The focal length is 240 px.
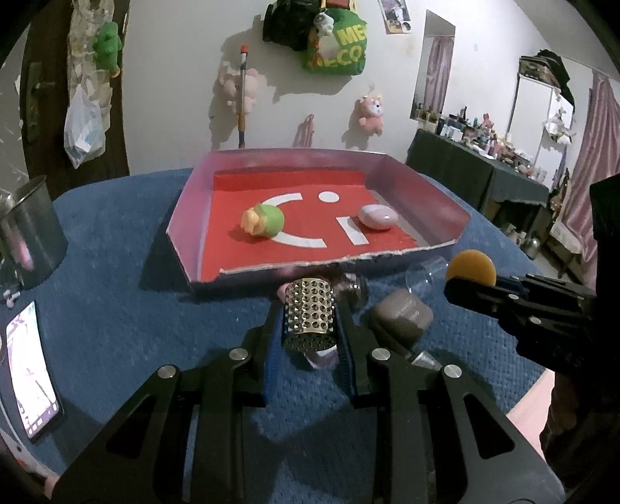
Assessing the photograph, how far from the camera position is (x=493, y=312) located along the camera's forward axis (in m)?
0.105

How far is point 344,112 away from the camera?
1.225m

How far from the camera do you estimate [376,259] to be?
0.702ft

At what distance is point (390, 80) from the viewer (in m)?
1.138

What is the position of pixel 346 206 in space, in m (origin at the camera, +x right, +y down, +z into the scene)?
(0.059, -0.063, 0.356)

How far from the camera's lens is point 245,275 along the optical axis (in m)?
0.181

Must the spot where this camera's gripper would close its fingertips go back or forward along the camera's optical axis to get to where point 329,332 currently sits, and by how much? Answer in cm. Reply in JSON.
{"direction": "back", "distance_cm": 2.8}

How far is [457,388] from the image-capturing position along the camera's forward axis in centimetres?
5.5

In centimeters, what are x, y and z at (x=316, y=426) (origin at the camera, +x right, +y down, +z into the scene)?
(0.6, 11.5, 12.3)

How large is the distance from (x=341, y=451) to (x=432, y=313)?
0.452 feet

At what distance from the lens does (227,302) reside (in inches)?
7.70

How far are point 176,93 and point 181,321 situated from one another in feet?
4.162

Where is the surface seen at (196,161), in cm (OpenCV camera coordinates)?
(-62.8, -48.6, 118.5)

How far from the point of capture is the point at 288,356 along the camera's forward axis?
0.537ft

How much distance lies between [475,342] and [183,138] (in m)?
1.410

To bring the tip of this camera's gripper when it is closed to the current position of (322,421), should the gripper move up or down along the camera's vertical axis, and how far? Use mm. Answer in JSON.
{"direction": "down", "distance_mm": 78}

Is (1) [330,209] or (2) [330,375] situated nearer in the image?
(2) [330,375]

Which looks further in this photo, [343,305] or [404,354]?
[404,354]

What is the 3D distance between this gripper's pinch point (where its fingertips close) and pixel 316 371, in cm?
6.0

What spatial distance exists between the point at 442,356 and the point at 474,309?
7.5 centimetres

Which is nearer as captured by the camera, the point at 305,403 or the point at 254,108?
the point at 305,403

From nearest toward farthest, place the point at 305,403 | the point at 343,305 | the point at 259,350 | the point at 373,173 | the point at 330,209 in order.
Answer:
the point at 259,350
the point at 343,305
the point at 305,403
the point at 330,209
the point at 373,173

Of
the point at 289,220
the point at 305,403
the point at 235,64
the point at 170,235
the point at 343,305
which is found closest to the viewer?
the point at 343,305

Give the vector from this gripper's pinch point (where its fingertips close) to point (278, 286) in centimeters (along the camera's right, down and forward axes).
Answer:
(-2.7, 0.1, 8.5)

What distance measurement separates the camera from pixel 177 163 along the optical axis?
115.7 centimetres

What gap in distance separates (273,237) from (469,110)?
2019 mm

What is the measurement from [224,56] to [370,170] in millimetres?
1076
